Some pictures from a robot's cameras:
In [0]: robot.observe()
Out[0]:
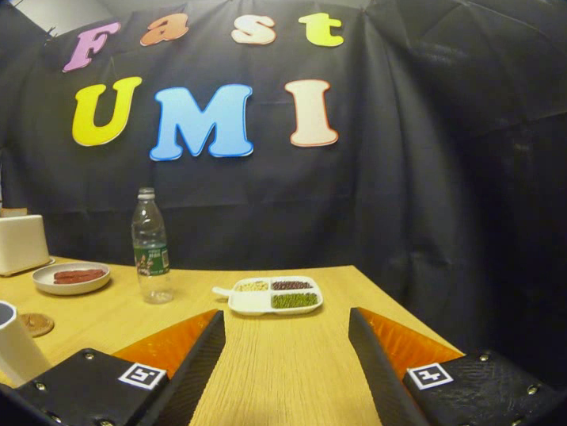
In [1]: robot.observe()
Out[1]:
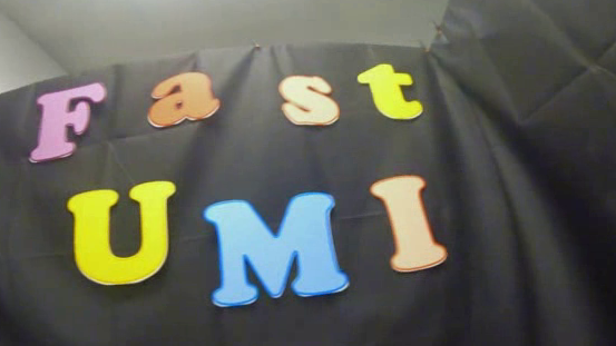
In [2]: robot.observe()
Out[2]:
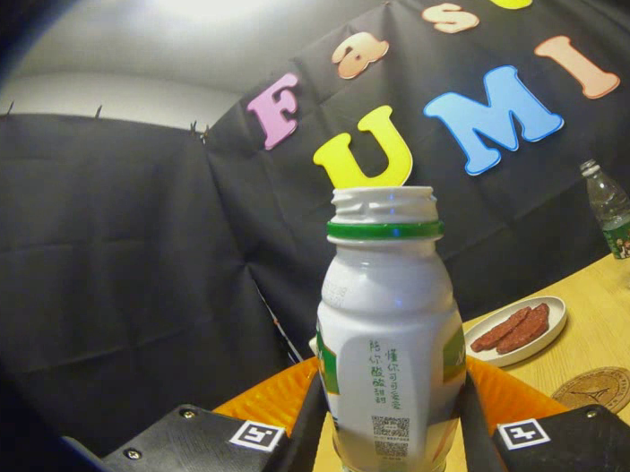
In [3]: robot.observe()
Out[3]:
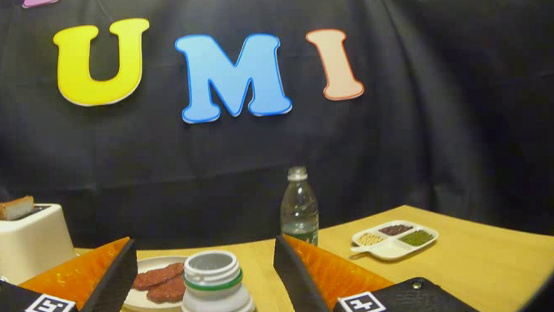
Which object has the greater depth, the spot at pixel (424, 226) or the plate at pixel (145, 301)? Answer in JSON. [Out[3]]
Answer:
{"result": "spot at pixel (424, 226)"}
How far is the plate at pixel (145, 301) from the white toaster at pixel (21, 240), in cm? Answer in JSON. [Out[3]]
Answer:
{"result_cm": 19.4}
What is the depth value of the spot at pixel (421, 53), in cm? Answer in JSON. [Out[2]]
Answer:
{"result_cm": 75.3}
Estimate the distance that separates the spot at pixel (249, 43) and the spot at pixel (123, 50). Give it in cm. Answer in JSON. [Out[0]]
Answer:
{"result_cm": 57.7}
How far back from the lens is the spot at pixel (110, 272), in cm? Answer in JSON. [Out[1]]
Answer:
{"result_cm": 80.3}
